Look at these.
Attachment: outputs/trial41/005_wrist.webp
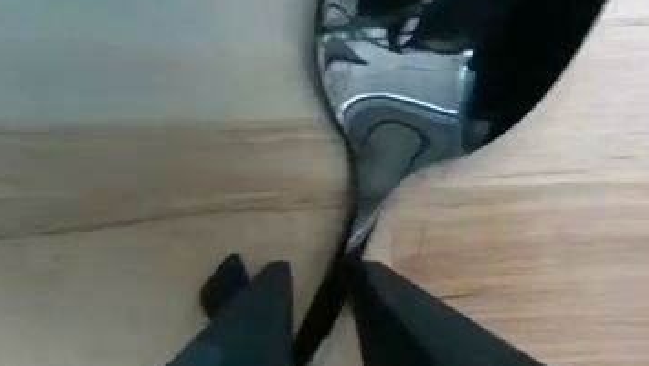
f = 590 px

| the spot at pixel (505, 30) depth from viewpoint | 10.1 cm |
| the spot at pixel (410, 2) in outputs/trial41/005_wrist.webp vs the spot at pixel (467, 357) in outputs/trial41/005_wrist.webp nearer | The spot at pixel (467, 357) in outputs/trial41/005_wrist.webp |
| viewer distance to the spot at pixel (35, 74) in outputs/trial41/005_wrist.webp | 9.1 cm |
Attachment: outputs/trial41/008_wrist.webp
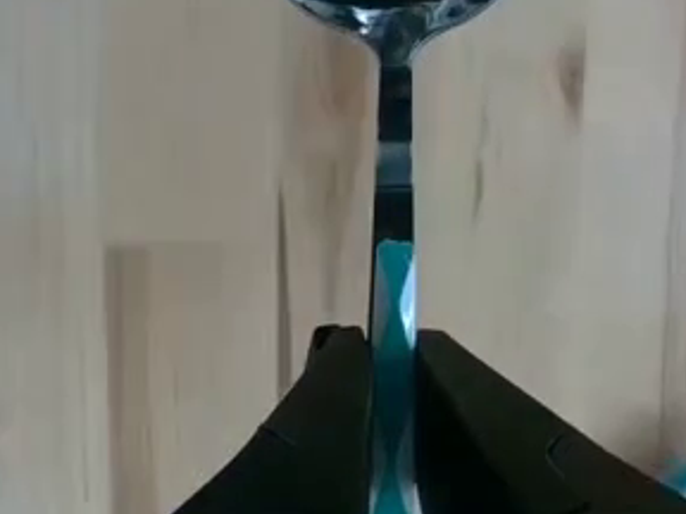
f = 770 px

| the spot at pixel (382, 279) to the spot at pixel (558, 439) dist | 3.4 cm |
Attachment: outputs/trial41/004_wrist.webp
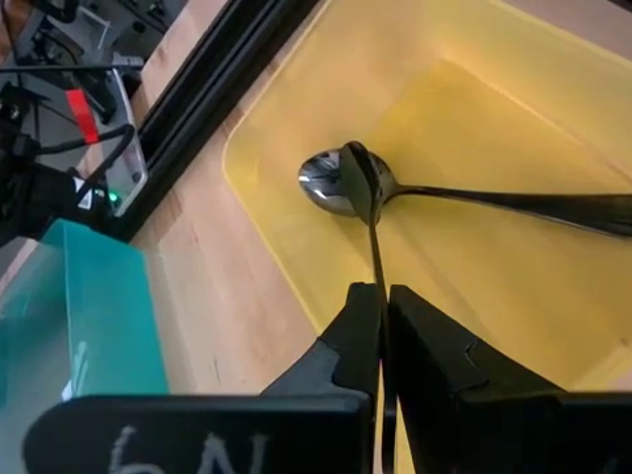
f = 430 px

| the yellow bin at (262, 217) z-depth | 20.4 cm |
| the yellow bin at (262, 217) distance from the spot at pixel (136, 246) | 23.6 cm |
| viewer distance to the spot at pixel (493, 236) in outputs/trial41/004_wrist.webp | 18.5 cm |
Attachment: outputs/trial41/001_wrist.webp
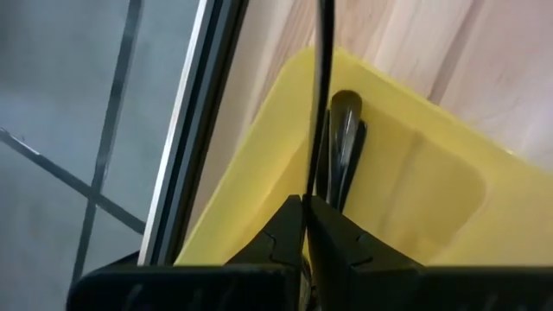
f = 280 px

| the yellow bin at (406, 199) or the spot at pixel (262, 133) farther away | The spot at pixel (262, 133) |
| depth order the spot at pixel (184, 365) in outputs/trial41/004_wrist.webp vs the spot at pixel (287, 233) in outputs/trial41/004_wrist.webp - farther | The spot at pixel (184, 365) in outputs/trial41/004_wrist.webp |
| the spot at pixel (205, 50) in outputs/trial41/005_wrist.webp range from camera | 9.6 cm |
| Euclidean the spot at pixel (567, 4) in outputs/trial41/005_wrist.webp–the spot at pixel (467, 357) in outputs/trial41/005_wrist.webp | 6.3 cm |
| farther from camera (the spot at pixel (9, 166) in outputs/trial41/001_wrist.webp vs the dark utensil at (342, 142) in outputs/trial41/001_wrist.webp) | The spot at pixel (9, 166) in outputs/trial41/001_wrist.webp |
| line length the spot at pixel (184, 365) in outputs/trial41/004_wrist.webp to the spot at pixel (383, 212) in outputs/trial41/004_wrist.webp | 18.4 cm |
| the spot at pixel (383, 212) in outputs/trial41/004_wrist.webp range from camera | 22.8 cm |
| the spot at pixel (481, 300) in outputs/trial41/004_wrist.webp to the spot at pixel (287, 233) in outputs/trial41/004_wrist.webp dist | 9.4 cm |
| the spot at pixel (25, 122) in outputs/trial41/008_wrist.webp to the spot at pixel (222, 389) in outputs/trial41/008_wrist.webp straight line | 8.1 cm |
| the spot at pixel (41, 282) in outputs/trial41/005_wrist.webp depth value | 9.4 cm |
